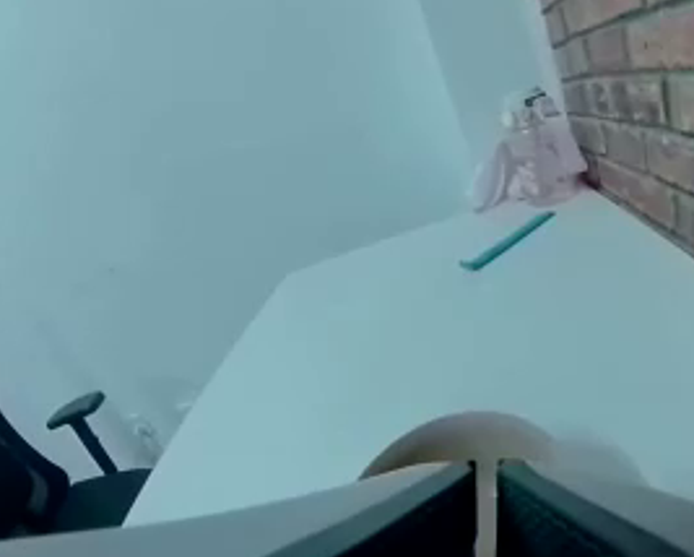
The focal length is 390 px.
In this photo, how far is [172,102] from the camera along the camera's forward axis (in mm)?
900

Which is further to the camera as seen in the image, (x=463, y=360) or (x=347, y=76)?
(x=347, y=76)

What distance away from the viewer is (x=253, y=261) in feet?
3.370

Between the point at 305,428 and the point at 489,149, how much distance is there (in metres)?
0.548

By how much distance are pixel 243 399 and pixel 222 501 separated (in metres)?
0.145

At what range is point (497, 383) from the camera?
283 millimetres

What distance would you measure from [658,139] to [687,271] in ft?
0.464

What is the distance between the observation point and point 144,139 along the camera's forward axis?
0.957 meters

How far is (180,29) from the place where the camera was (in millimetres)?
824

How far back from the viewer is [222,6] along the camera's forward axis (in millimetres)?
782

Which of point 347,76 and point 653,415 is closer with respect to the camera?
point 653,415

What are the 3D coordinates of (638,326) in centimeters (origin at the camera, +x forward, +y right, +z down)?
(24.8, 22.4, 4.1)

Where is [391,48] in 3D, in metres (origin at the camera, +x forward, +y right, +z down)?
(0.736, 0.065, -0.466)

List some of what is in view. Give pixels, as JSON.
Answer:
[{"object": "bowl", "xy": [445, 454]}]

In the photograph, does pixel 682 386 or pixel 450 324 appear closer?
pixel 682 386

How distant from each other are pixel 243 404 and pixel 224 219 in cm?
64.1

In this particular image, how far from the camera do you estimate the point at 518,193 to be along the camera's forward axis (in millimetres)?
610

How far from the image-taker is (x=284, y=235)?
974 millimetres
